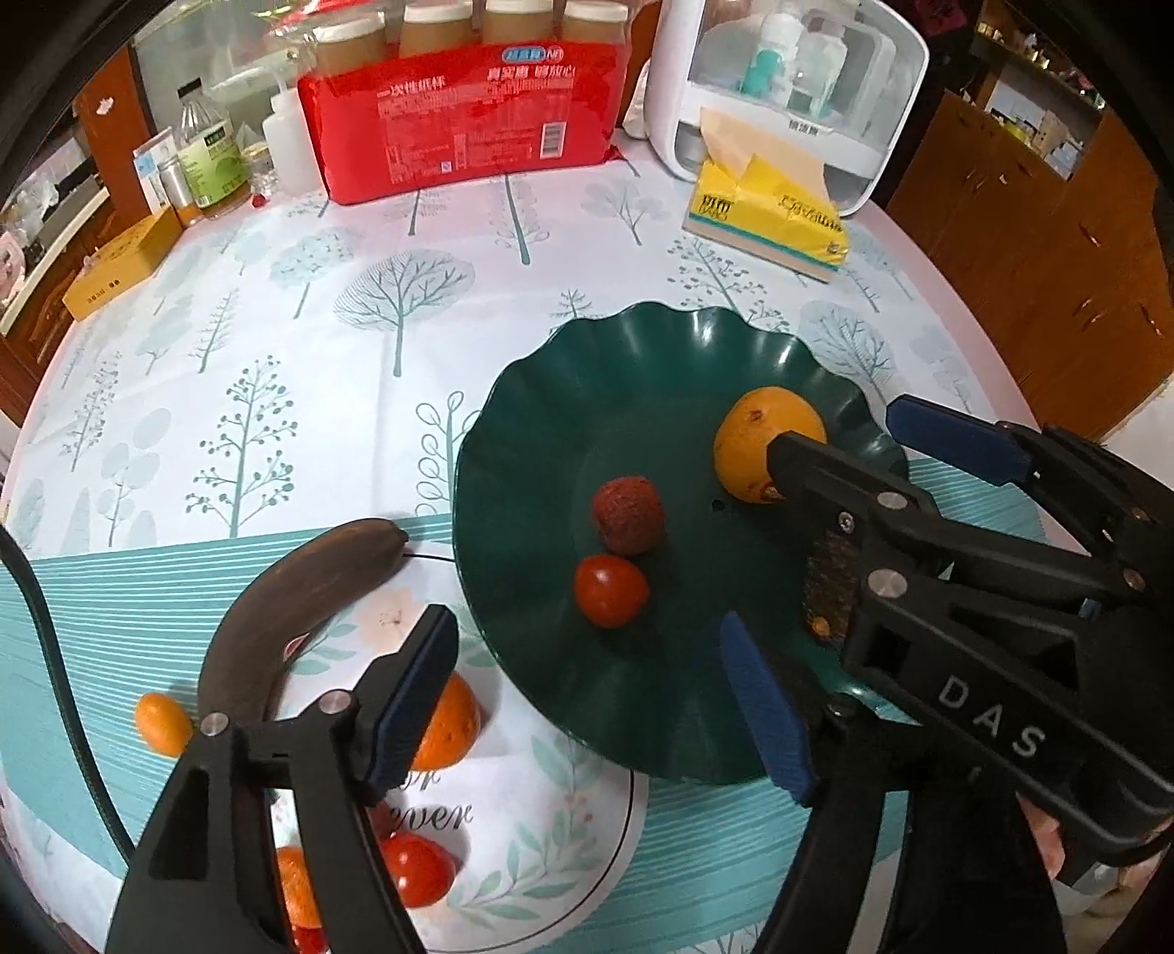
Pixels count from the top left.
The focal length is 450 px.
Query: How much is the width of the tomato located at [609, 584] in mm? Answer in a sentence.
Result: A gripper closing on the tomato located at [609, 584] needs an opening of about 30 mm.
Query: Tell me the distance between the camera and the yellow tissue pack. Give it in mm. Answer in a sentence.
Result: Looking through the camera, the yellow tissue pack is about 278 mm away.
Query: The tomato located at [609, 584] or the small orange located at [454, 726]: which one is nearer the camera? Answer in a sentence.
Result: Looking at the tomato located at [609, 584] and the small orange located at [454, 726], the camera sits closer to the small orange.
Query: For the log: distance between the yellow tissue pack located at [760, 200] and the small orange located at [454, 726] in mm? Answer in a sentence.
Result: The straight-line distance between the yellow tissue pack located at [760, 200] and the small orange located at [454, 726] is 389 mm.
